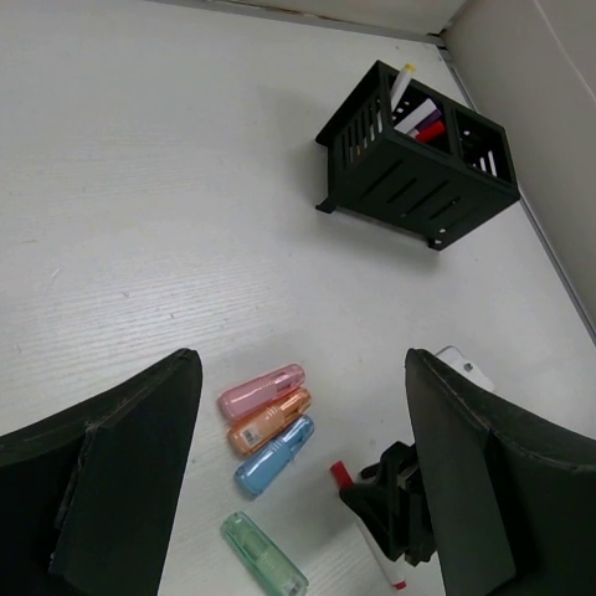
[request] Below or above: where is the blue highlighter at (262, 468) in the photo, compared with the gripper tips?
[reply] Below
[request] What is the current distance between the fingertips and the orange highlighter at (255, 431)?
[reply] 27.2 centimetres
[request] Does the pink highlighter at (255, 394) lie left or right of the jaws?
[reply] Left
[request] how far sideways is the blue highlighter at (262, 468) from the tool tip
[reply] 4.1 centimetres to the left
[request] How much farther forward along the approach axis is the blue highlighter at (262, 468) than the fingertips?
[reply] 6.3 centimetres
